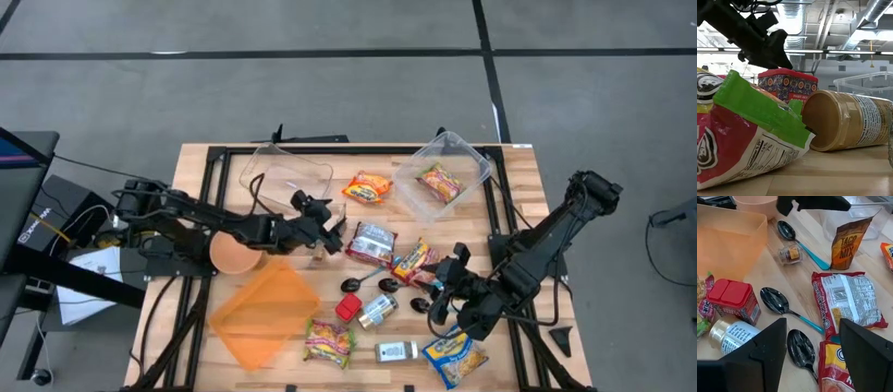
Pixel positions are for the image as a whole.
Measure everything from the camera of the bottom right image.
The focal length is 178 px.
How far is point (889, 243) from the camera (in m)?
0.466
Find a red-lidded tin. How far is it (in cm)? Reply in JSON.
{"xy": [734, 298], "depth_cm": 27.3}
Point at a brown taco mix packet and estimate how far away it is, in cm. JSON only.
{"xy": [846, 244], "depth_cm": 35.5}
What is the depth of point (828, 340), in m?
0.291
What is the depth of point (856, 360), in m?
0.081
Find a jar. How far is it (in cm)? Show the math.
Location: (734, 334)
Opposite edges: (715, 344), (744, 321)
Apparent span = sqrt((744 - 715)^2 + (344 - 321)^2) = 37 px
Actual span ≈ 5.4 cm
Depth = focal length * actual span / apparent span = 178 * 5.4 / 37 = 26.0 cm
